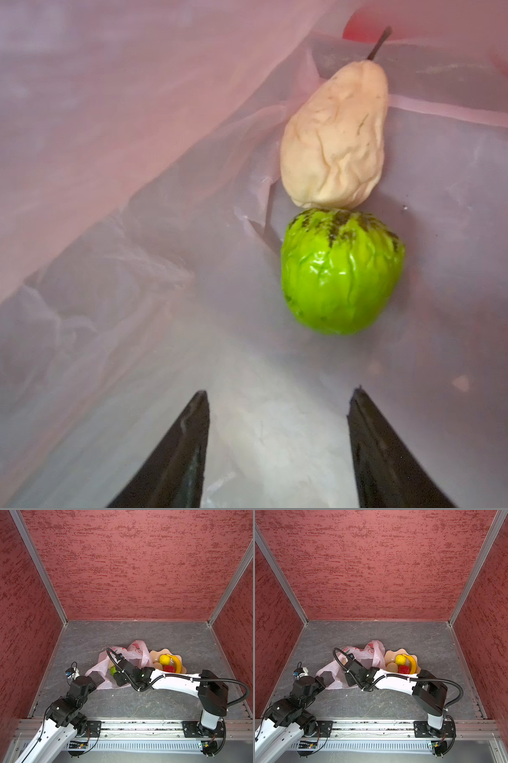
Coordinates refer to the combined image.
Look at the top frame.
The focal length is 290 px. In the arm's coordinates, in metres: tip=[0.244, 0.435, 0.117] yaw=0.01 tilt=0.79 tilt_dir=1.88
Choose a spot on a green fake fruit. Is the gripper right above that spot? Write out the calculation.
Green fake fruit: at (342, 272)
Going straight down, the gripper lands at: (316, 371)
Gap right in the image ≈ 0.024 m
Gap up in the image ≈ 0.051 m
Image right, in the arm's axes = (cos(yaw), sin(yaw)) = (cos(0.01), sin(0.01)) = (1.000, 0.010)
Image up, in the arm's axes = (-sin(yaw), cos(yaw)) = (-0.010, 1.000)
Move = gap right × image right + gap up × image up = 0.024 × (1.000, 0.010) + 0.051 × (-0.010, 1.000) = (0.023, 0.051) m
Goal = tip + move = (0.244, 0.435) + (0.023, 0.051) = (0.267, 0.486) m
Length of the move = √(0.023² + 0.051²) = 0.056 m
Lined up (within 0.02 m)? 0.056 ≥ 0.02, so no
